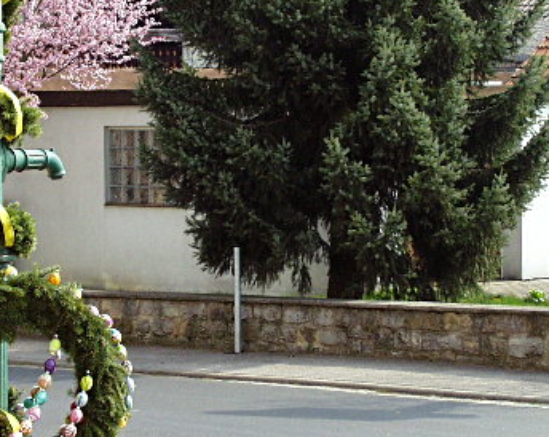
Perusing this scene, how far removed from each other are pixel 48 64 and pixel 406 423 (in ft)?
38.6

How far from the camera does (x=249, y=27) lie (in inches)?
672

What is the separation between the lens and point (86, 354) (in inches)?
250

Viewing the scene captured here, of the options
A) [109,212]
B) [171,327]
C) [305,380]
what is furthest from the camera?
[109,212]

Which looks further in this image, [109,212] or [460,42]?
[109,212]

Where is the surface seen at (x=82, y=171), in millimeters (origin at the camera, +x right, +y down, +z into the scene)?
(-2912, -713, 23025)

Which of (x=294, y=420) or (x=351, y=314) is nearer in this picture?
(x=294, y=420)

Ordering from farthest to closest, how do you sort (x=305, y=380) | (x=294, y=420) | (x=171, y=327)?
(x=171, y=327) → (x=305, y=380) → (x=294, y=420)

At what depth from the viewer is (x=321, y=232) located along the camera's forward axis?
19.3 meters

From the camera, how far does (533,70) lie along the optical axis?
58.8 feet

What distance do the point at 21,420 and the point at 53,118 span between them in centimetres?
1670

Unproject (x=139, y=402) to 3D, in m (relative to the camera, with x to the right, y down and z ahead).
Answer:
(-1.23, 1.68, 13.92)

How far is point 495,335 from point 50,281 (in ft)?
32.9

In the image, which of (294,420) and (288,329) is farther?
(288,329)

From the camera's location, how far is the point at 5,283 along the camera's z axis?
21.1 ft

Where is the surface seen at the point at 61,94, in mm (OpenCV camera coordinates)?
(-3224, -1872, 22998)

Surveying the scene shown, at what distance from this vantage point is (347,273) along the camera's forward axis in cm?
1804

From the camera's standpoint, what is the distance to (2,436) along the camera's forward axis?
659 centimetres

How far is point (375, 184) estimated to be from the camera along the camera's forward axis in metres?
17.4

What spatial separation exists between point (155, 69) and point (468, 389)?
19.1 feet

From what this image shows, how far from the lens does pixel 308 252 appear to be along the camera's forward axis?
58.0ft

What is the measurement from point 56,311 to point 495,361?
10.1m

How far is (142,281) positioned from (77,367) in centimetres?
1620
